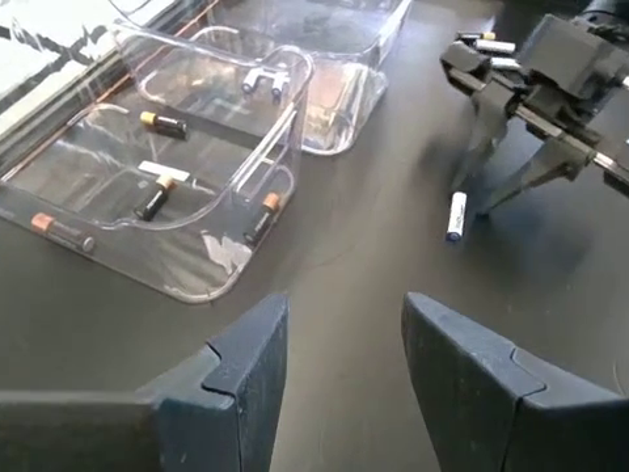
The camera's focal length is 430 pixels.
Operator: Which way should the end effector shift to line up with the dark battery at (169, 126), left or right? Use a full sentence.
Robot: Relative to the gripper, the dark battery at (169, 126) is on the left.
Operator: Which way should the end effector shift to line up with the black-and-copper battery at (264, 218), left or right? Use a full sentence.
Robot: Relative to the gripper, the black-and-copper battery at (264, 218) is on the left.
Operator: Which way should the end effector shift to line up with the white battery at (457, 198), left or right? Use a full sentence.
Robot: Relative to the gripper, the white battery at (457, 198) is on the right.
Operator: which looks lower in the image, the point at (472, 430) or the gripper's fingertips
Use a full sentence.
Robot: In the image, the point at (472, 430) appears lower than the gripper's fingertips.
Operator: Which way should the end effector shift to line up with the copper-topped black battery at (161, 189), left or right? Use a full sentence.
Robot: Relative to the gripper, the copper-topped black battery at (161, 189) is on the left.
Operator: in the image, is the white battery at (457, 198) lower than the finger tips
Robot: No.
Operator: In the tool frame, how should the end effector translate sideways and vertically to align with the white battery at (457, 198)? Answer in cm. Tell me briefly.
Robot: It's 11.1 centimeters right and 3.0 centimeters down.
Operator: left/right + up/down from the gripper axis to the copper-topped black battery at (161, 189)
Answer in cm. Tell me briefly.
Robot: Go 12.9 centimeters left and 2.4 centimeters down.
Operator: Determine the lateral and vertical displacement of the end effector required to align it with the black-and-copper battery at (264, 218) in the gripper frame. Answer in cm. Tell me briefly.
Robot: It's 4.3 centimeters left and 4.0 centimeters down.
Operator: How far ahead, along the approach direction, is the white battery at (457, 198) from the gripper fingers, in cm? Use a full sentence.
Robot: To be level with the white battery at (457, 198), the gripper must still advance 23.7 centimeters.
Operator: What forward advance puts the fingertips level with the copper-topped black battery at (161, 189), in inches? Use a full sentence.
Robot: The copper-topped black battery at (161, 189) lies ahead of the gripper tips, along the gripper axis, by 9.5 inches.
